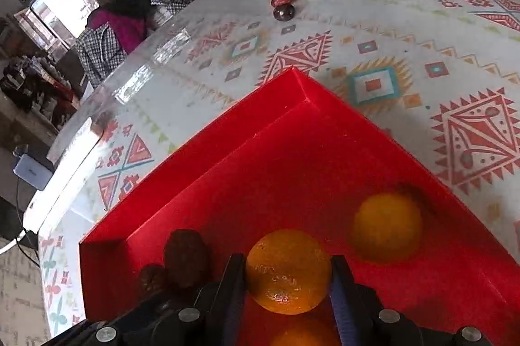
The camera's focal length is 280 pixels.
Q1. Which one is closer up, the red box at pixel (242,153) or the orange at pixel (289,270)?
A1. The orange.

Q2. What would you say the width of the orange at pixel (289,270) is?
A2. Around 0.033 metres.

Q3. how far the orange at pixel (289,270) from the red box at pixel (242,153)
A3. Around 0.128 metres.

